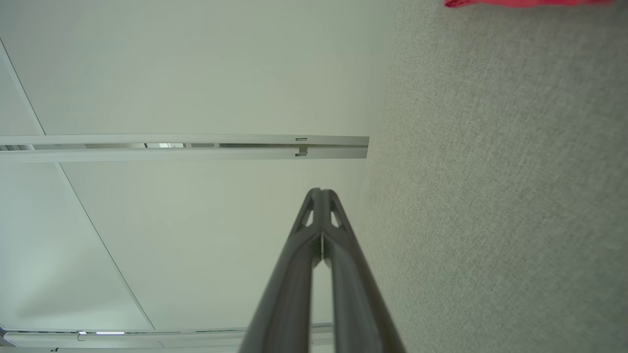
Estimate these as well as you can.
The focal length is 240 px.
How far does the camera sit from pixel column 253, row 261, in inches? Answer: 27.3
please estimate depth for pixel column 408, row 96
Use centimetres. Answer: 27.4
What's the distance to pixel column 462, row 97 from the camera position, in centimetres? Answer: 18.4
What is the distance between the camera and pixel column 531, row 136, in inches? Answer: 5.1
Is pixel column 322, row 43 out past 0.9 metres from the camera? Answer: Nope
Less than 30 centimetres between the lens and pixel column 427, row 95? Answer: Yep
